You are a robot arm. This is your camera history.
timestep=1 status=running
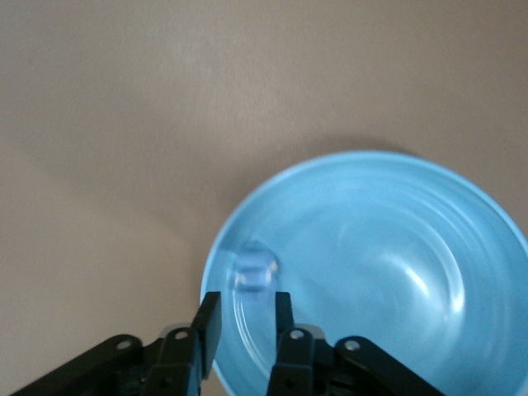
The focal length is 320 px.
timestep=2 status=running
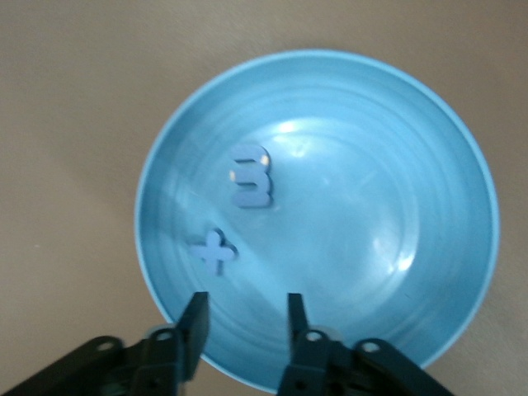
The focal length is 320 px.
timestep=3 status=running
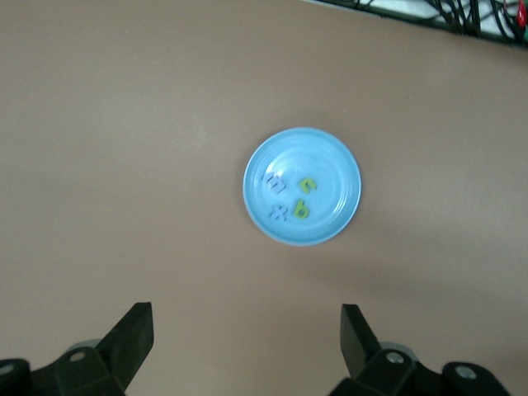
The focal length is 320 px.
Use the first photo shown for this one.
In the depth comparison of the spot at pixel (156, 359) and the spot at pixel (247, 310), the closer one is the spot at pixel (156, 359).
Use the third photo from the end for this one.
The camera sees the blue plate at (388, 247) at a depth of 205mm.
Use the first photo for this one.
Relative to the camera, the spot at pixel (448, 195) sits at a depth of 187mm.
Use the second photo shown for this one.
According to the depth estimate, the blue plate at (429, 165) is 176mm from the camera.
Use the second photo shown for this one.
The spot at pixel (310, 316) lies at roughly 207mm from the camera.
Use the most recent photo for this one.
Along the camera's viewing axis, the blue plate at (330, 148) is 548mm out.
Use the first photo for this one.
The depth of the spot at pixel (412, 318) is 209mm.
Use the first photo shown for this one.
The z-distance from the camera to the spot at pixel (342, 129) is 205mm.
